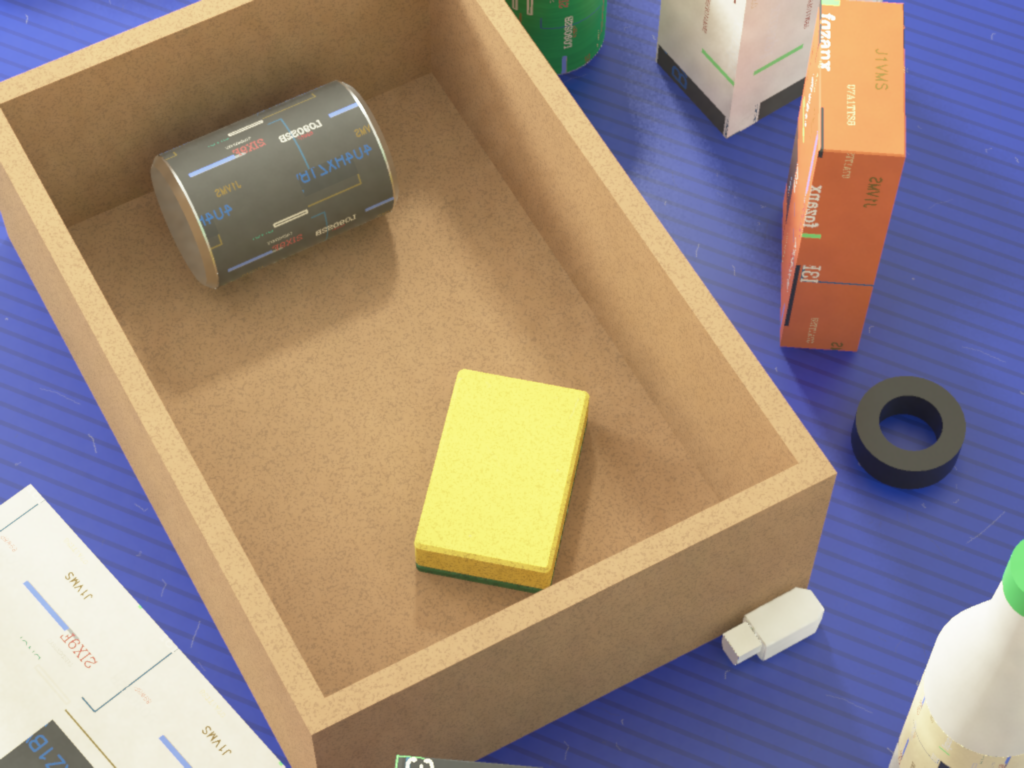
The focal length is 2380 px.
The range from the camera to the can at column 275, row 183 is 1197 millimetres.
The longest visible dimension of the plug is 51 millimetres.
The overall length of the can at column 275, row 183 works out to 122 millimetres.
From the image, the width of the plug is estimated at 22 millimetres.
